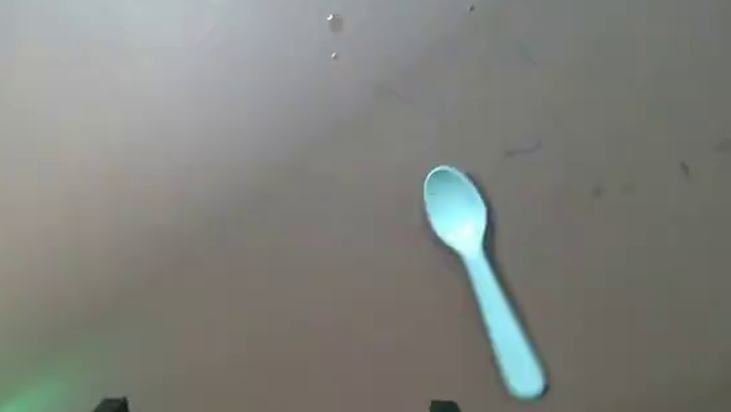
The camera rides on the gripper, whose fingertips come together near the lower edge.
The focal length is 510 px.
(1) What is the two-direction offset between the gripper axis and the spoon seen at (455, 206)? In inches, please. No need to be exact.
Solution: 4 inches right, 2 inches up.
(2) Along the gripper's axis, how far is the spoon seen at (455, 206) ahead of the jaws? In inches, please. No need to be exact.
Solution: 6 inches.
